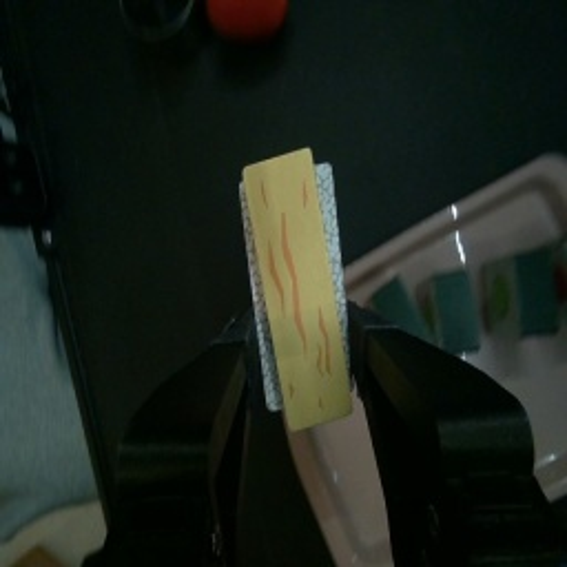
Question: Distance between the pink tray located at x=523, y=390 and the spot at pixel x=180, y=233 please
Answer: 9.4 inches

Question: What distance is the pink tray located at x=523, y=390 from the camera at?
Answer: 8.2 inches

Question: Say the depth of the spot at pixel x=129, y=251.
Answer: 10.2 inches

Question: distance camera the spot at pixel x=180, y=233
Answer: 10.0 inches

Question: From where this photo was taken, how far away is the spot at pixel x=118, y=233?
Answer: 10.3 inches

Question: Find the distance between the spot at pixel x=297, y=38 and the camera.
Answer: 9.8 inches

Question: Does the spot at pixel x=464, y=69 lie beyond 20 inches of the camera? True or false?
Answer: false

